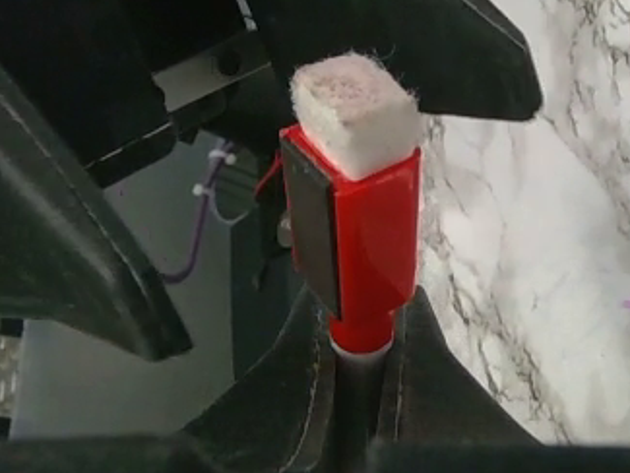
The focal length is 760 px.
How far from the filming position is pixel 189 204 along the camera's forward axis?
0.631 metres

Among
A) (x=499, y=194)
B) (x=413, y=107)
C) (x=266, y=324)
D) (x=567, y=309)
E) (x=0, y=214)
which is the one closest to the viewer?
(x=413, y=107)

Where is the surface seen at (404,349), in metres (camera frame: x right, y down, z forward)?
(0.012, 0.016, 0.105)

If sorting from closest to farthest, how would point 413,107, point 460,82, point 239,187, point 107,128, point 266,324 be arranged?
point 413,107
point 460,82
point 107,128
point 266,324
point 239,187

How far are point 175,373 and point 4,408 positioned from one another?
339 mm

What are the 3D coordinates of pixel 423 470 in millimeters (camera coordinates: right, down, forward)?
(5, 10, 33)

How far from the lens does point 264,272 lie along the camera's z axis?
1.696 ft

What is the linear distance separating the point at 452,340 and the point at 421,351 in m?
0.280

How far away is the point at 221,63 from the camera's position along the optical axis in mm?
180

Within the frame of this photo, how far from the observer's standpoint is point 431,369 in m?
0.099

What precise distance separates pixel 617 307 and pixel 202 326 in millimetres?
330

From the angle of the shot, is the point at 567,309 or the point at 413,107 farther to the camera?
the point at 567,309

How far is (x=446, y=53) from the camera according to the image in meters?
0.122

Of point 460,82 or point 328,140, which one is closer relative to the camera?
point 328,140

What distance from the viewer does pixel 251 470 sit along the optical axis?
41mm

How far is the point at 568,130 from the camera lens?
35.2 centimetres

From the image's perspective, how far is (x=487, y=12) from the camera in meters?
0.113

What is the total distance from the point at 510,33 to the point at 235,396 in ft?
0.217

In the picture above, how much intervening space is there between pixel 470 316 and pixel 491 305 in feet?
0.047

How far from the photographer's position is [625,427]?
294mm

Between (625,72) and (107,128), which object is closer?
(107,128)

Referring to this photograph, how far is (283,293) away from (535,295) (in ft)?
0.639

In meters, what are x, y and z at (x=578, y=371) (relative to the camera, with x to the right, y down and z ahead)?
(0.112, 0.057, 0.316)
